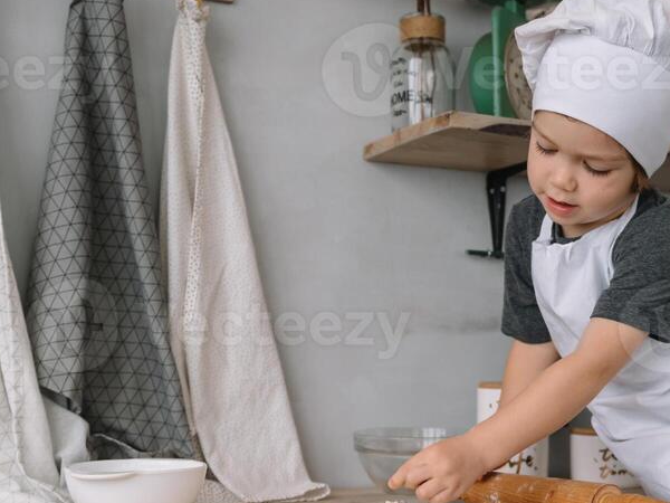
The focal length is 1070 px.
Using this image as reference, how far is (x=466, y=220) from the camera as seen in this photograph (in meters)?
1.65

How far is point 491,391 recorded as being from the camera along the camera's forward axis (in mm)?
1460

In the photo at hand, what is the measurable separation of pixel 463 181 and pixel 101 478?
2.66ft

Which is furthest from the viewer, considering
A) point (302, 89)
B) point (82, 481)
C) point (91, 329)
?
point (302, 89)

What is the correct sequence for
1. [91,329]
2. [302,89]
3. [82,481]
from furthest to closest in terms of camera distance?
[302,89] → [91,329] → [82,481]

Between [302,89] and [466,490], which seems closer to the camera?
[466,490]

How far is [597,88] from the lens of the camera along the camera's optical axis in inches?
45.1

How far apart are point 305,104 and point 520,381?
1.66ft

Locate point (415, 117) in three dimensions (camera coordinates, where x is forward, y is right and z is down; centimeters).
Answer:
(150, 11, -18)

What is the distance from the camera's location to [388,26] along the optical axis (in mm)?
1620

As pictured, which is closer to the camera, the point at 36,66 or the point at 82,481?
the point at 82,481

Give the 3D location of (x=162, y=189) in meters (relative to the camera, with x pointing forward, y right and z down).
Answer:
(1.41, -0.22, -0.08)

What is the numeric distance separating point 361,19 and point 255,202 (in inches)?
12.8

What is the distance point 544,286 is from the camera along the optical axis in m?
1.28

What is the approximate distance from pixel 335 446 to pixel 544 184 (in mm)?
526

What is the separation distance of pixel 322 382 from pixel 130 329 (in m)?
0.31

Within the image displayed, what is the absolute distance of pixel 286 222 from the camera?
152 cm

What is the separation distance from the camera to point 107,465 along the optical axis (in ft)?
3.84

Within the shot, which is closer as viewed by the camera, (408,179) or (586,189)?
(586,189)

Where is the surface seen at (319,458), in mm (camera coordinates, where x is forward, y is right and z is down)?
(1507, -21, 296)

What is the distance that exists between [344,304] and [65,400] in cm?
44

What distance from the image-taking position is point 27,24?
4.58 feet

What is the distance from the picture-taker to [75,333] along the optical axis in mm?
1262
